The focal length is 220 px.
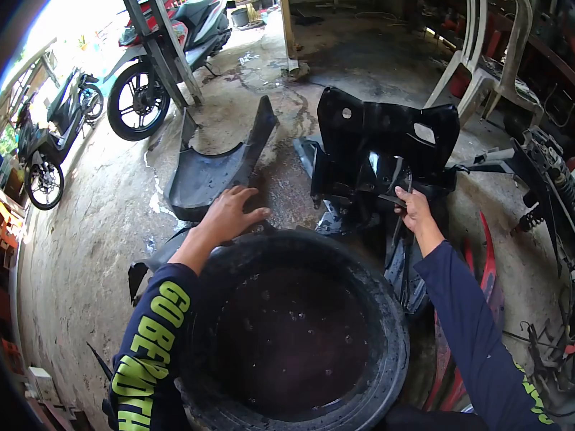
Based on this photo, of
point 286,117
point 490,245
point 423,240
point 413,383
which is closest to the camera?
point 423,240

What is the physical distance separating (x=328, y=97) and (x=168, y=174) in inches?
30.52

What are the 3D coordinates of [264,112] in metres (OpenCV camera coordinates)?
(-0.099, -0.409, 0.814)

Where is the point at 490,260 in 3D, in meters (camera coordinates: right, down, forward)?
(0.637, 0.141, 0.469)

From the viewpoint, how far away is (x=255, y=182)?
2.728ft

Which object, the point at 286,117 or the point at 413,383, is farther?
the point at 286,117

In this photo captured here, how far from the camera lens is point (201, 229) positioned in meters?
0.357

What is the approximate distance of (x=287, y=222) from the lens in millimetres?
718

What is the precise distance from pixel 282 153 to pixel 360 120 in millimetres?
406

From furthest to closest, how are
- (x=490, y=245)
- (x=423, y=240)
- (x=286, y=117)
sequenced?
1. (x=286, y=117)
2. (x=490, y=245)
3. (x=423, y=240)

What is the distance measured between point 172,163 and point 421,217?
1.043 m

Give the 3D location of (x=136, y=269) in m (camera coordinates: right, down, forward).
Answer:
(-0.458, 0.154, 0.534)

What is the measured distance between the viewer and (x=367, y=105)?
1.549 feet

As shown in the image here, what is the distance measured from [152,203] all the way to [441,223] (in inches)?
45.06

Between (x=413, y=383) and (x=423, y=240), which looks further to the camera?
(x=413, y=383)

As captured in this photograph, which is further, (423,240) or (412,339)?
(412,339)

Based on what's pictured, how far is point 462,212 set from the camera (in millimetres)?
636

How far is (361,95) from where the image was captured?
0.976 m

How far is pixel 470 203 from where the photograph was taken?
0.632 metres

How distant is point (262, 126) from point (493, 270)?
3.202 ft

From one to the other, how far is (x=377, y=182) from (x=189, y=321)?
0.550 m

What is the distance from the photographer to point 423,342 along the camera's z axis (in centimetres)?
47.7

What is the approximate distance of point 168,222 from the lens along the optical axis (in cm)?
80.3
